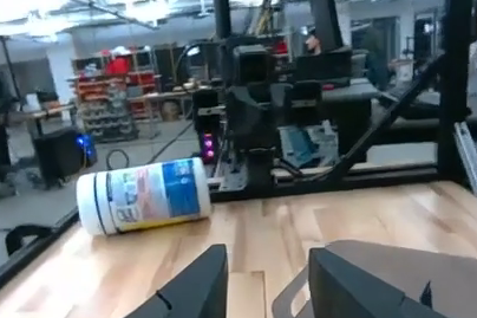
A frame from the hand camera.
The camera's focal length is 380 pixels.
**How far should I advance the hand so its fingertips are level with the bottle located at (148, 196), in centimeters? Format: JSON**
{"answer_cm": 34.8}

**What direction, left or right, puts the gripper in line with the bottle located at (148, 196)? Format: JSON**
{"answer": "left"}

